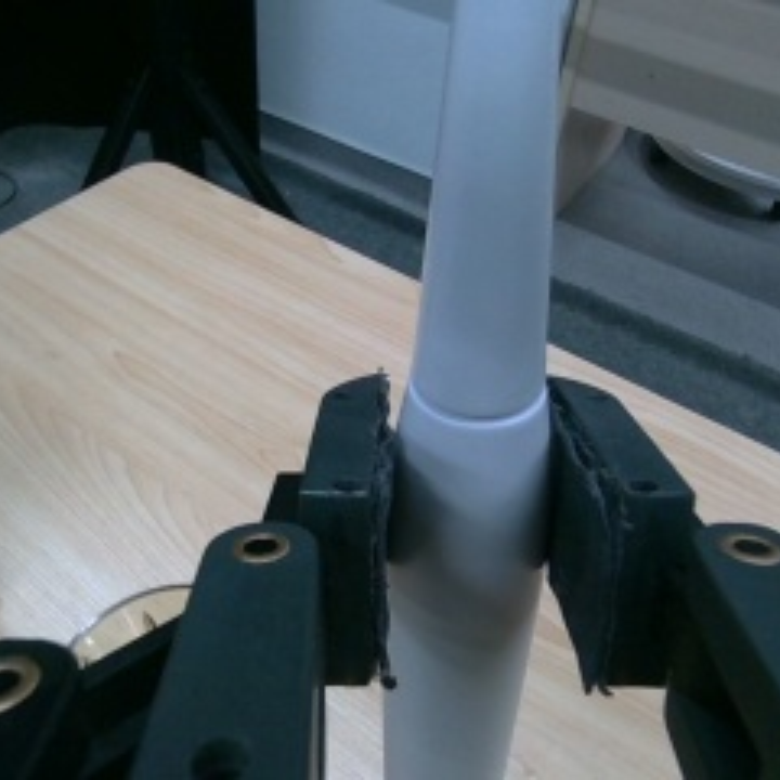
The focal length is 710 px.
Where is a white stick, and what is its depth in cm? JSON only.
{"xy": [479, 424], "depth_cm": 8.5}
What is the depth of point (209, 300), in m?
0.485
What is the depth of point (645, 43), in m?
1.175
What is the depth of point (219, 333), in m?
0.464
